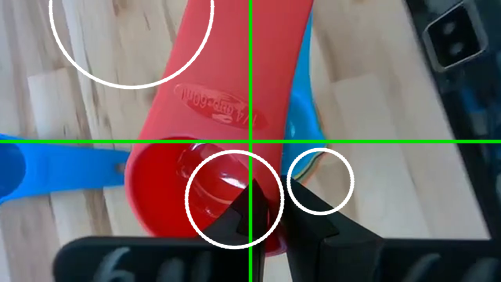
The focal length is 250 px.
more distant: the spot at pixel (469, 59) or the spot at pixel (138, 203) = the spot at pixel (469, 59)
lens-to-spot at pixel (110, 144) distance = 22 cm
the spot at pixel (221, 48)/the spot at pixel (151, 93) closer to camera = the spot at pixel (221, 48)
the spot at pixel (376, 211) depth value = 22 cm
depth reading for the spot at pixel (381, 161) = 23 cm
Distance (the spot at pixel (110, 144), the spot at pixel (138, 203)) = 14 cm
